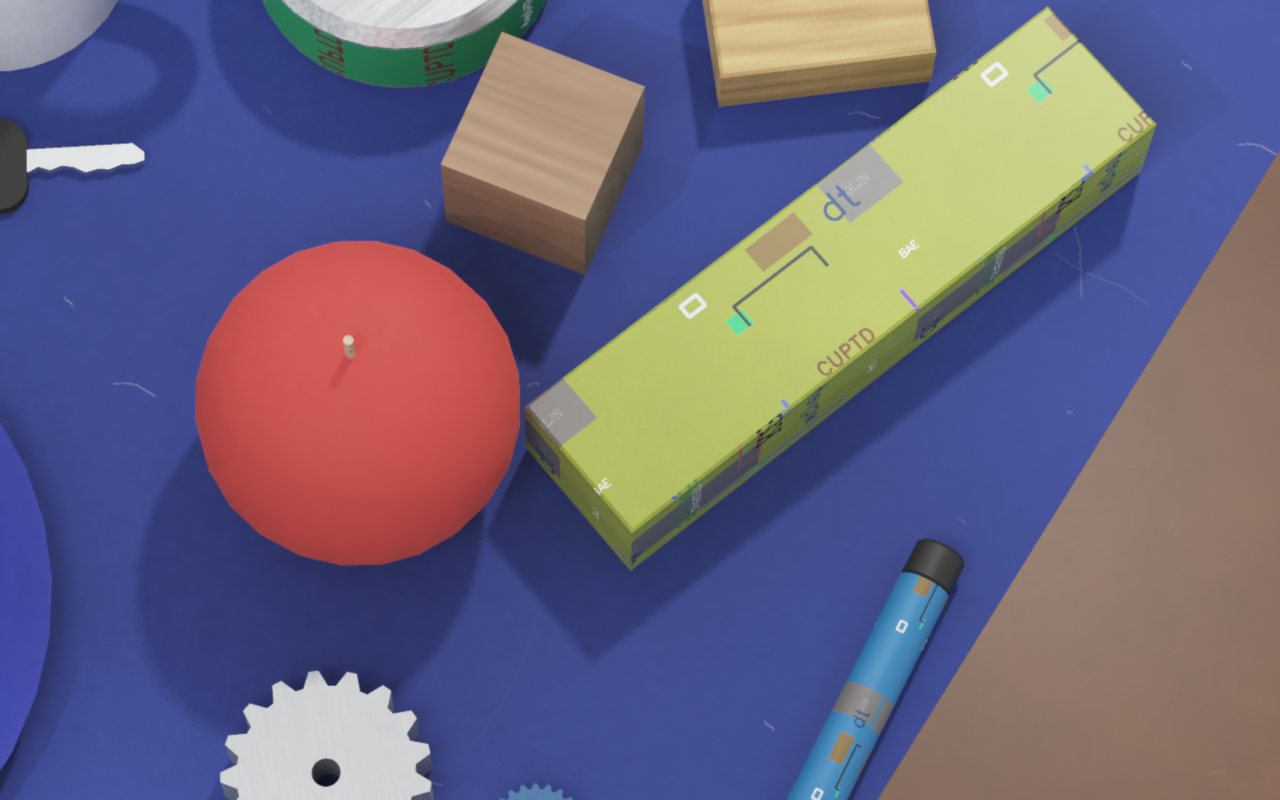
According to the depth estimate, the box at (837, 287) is 109 centimeters from the camera.
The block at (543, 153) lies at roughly 109 centimeters from the camera.
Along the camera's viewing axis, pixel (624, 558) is 110 centimeters out.
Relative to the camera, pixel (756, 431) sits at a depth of 108 centimeters.
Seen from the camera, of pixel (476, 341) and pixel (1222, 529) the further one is pixel (1222, 529).
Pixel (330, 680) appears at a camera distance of 109 centimeters.
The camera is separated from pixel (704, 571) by 110 centimeters.
